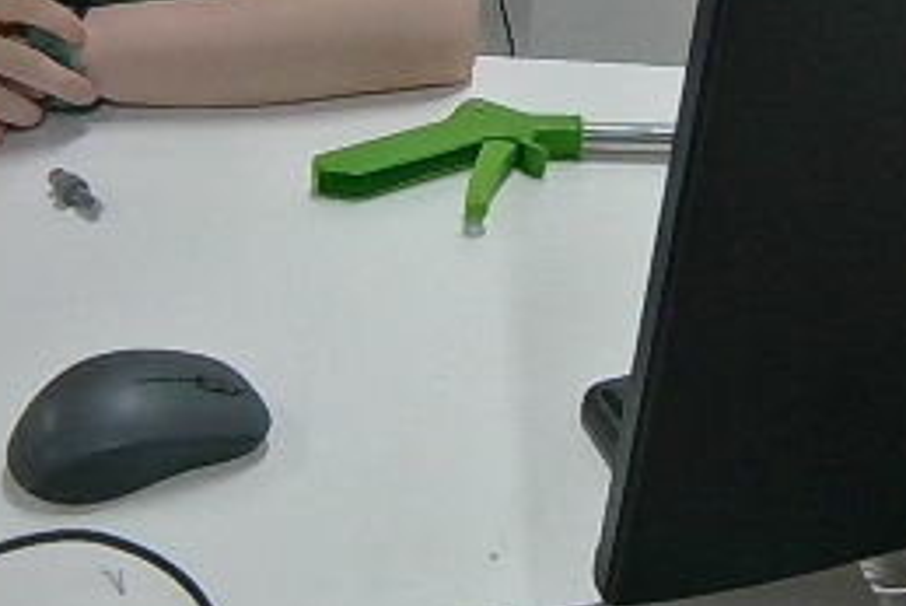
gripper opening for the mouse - 0.059 m.
